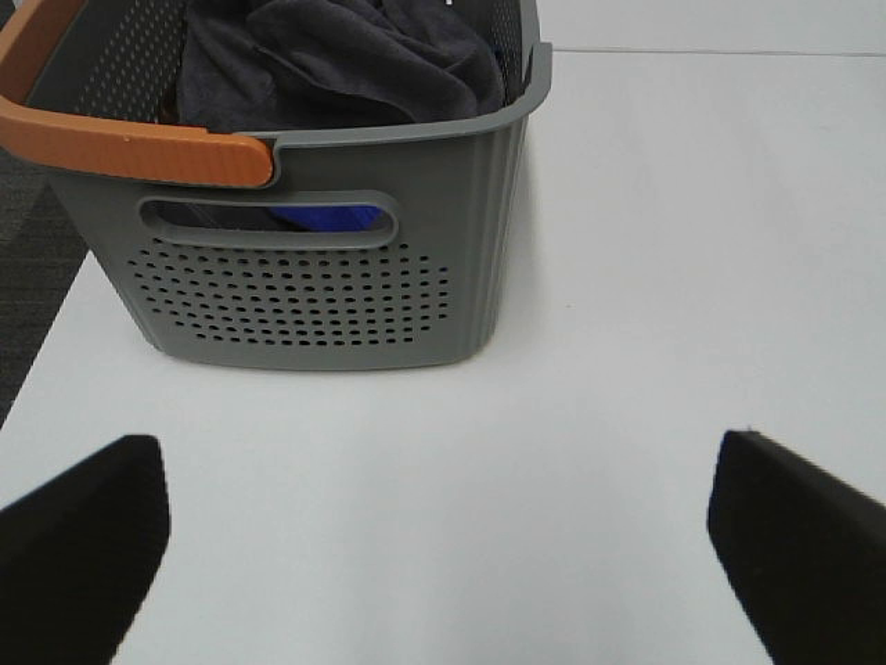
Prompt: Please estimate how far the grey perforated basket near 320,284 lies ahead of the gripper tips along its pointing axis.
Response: 9.5 inches

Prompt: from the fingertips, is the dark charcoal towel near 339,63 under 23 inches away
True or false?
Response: true

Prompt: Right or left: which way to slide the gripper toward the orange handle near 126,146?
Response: left

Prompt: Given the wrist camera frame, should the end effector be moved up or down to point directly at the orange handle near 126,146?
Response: up

